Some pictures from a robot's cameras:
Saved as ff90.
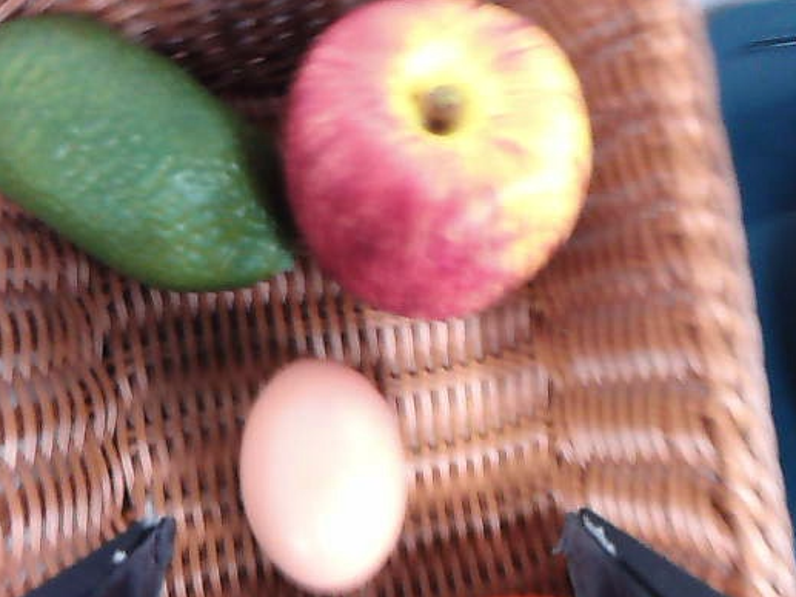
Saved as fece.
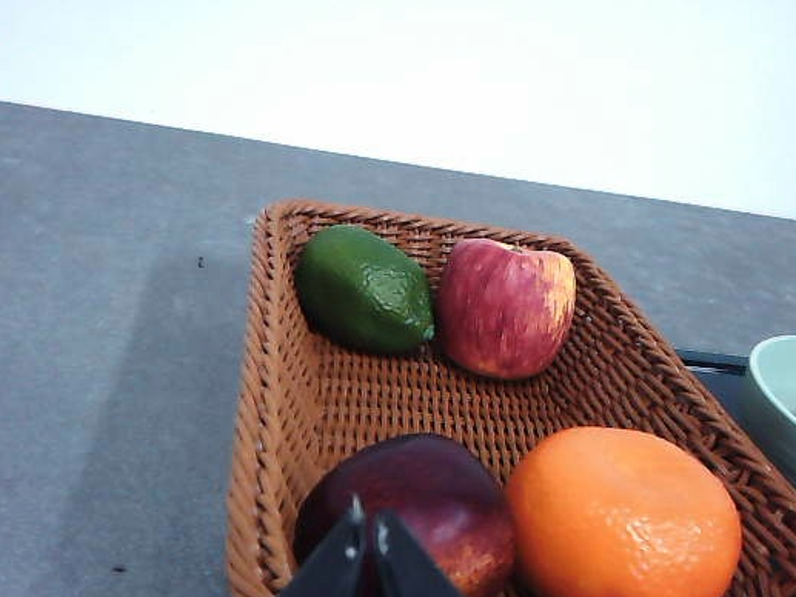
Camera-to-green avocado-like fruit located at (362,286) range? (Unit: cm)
Approx. 34.8 cm.

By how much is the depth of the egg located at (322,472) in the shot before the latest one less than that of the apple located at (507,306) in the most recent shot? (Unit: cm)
16.7 cm.

